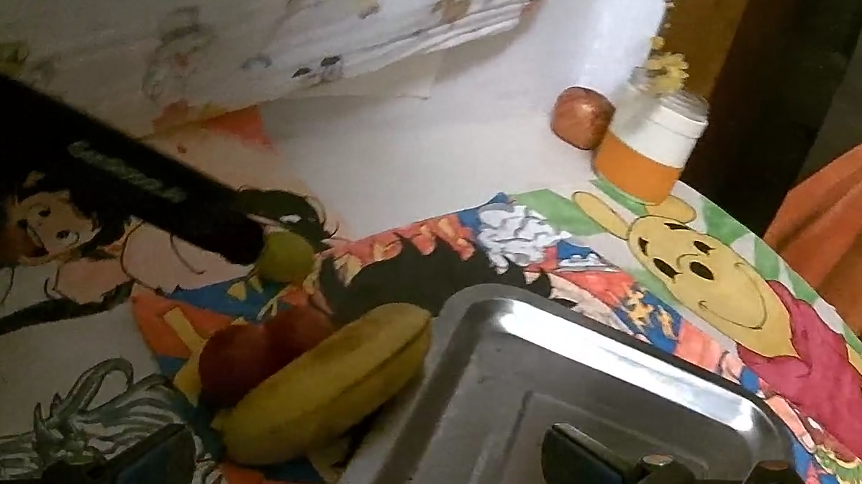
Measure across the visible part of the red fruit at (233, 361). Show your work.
Physical size ≈ 3.2 cm
Edges: (201, 388), (267, 335)
Apparent size = sqrt((267 - 201)^2 + (388 - 335)^2) = 85 px
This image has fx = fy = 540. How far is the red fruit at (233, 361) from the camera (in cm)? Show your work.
Distance from the camera = focal length * physical size / apparent size = 540 * 3.2 / 85 = 20.3 cm
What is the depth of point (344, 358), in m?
0.185
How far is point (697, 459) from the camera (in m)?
0.218
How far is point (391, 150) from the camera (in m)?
0.395
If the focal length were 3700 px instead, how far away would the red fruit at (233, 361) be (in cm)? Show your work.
Distance from the camera = focal length * physical size / apparent size = 3700 * 3.2 / 85 = 139.3 cm
